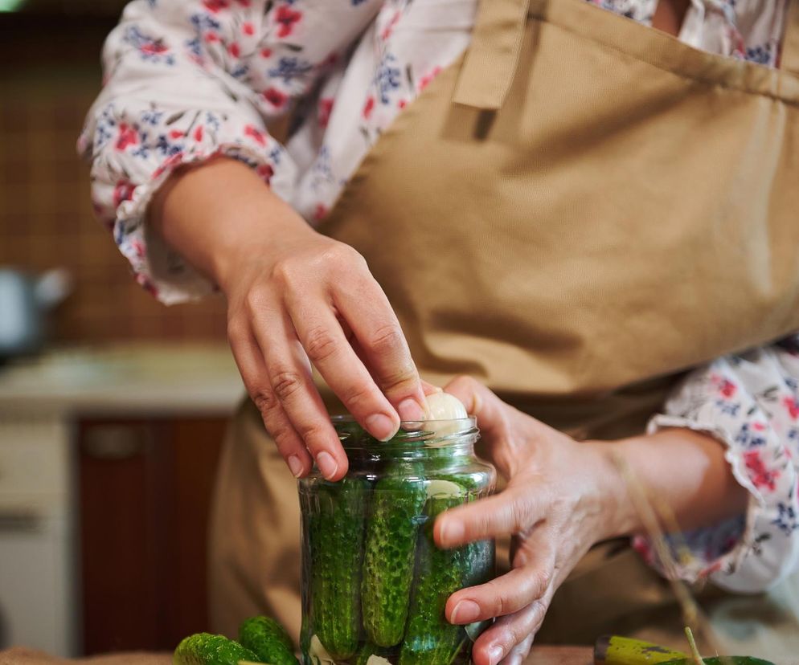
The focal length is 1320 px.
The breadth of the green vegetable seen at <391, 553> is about 2.4 centimeters.
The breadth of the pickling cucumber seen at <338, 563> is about 2.4 centimeters.
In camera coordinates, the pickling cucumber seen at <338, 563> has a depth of 66.9 centimeters.
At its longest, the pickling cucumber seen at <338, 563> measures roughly 9.0 centimeters.
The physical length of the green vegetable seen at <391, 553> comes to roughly 9.0 centimeters.
